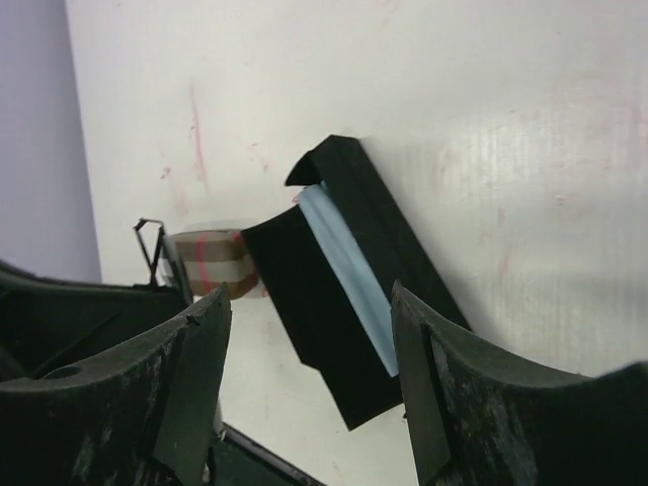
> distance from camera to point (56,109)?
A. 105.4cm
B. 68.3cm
B.
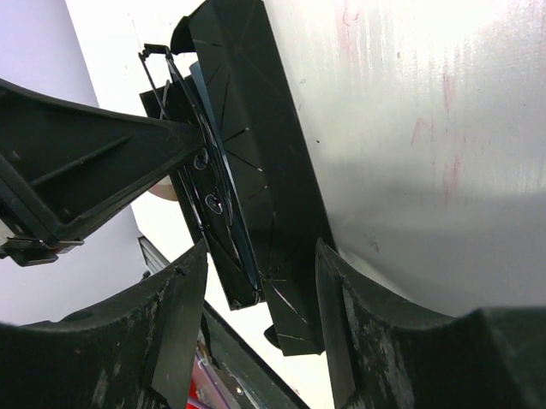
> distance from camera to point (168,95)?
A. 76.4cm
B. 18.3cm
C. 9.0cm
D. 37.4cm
B.
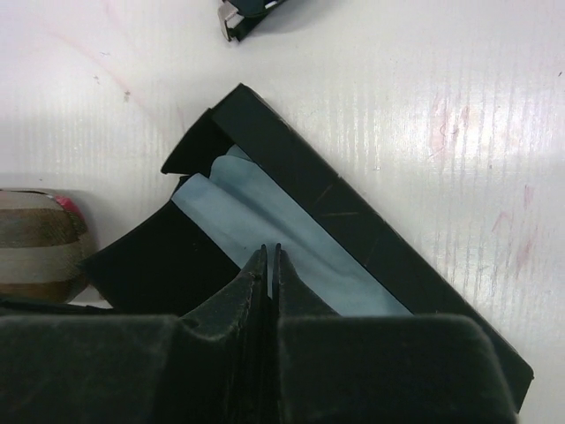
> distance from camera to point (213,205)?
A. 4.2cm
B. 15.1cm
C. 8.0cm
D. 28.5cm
B.
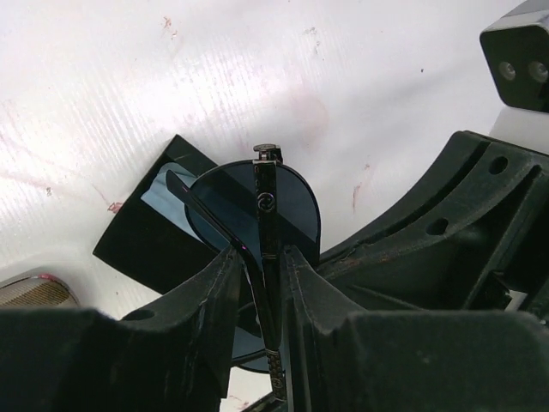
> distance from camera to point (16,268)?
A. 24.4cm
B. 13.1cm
A.
